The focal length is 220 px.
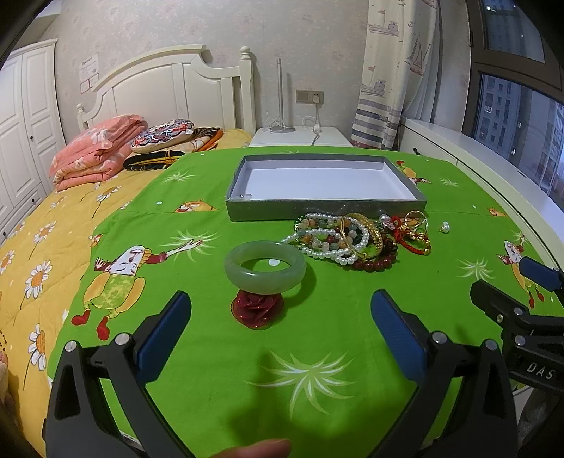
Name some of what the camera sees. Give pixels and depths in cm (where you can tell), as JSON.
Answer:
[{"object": "grey tray", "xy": [324, 208], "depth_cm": 27.7}, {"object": "little red rose trinket", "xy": [257, 310], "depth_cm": 17.8}, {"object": "jade bangle", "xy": [265, 267]}, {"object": "loose pearl earring", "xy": [445, 226], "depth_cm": 26.1}, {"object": "green cloth", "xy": [317, 352], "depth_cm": 16.0}]

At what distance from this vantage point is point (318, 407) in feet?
0.40

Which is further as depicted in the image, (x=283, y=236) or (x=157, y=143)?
(x=157, y=143)

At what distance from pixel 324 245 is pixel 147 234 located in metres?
0.25

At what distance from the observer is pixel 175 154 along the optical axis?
2.914 ft

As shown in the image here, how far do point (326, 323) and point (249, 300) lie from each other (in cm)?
7.2

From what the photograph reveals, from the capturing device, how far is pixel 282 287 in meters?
0.18

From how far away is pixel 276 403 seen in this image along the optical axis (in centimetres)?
12.7

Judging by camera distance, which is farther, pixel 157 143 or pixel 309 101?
pixel 309 101

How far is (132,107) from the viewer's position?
1.11 metres

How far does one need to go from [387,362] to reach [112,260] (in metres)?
0.35

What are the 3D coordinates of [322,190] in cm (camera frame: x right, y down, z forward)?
(6.6, -6.7, 34.7)

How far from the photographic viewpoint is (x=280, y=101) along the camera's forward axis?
1.18m

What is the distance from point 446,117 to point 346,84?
0.67m

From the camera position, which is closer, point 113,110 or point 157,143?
point 157,143

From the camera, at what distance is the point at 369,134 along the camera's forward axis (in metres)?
0.99

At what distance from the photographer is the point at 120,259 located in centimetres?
24.1

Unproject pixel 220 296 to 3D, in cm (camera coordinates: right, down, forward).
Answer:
(-6.1, 6.4, 20.6)
